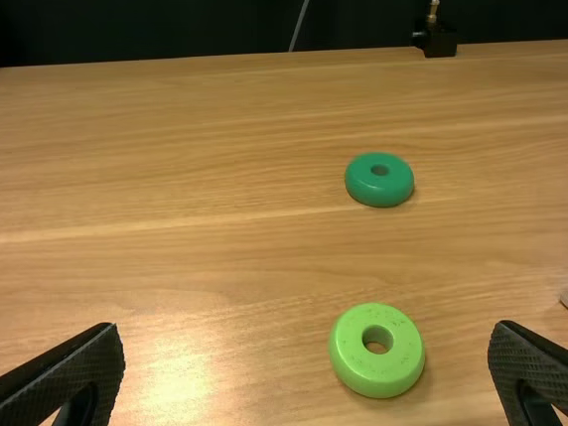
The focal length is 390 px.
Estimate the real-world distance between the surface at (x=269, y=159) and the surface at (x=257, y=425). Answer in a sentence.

The estimated distance from the surface at (x=257, y=425) to the surface at (x=269, y=159) is 9.3 in.

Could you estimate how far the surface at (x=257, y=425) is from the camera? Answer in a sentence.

The picture puts the surface at (x=257, y=425) at a depth of 7.8 in.

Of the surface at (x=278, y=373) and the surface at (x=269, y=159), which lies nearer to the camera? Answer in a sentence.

Of the surface at (x=278, y=373) and the surface at (x=269, y=159), the lower depth value goes to the surface at (x=278, y=373).

